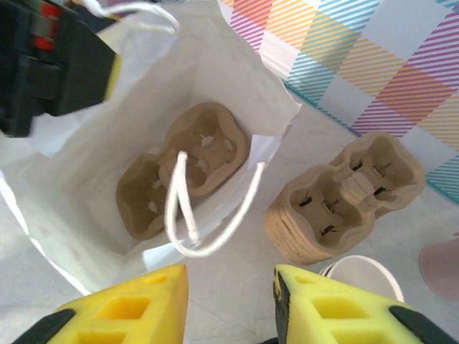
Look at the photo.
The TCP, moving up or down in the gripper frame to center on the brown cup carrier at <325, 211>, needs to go 14.7 centimetres down.
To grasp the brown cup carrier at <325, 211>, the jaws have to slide right.
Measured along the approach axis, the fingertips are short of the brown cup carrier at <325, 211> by 25.9 centimetres.
